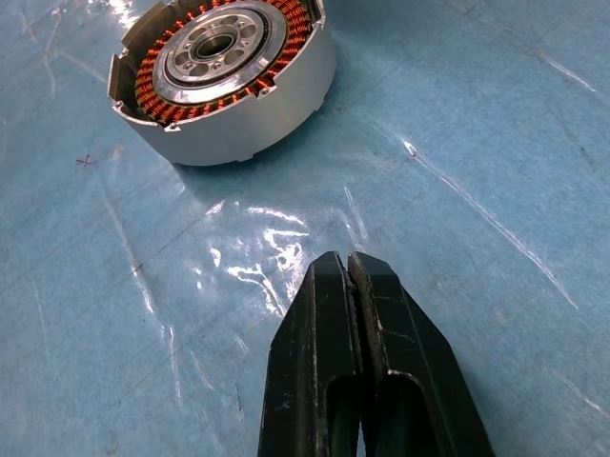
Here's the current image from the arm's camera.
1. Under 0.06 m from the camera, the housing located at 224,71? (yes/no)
No.
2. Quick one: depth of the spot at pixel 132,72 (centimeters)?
16.5 cm.
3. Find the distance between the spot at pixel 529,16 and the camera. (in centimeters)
14.8 cm.
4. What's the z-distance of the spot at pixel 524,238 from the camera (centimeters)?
11.4 cm.
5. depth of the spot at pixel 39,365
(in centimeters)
14.7 cm.
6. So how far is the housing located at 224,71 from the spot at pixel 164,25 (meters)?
0.058 m.
